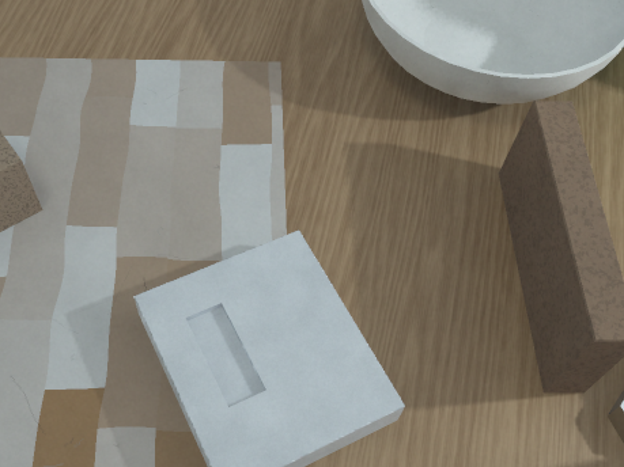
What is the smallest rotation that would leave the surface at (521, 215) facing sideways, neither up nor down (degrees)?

0

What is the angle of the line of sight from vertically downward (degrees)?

33

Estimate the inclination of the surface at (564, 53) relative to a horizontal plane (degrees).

37

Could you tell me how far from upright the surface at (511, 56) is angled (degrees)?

90

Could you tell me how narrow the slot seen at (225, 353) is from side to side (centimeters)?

2

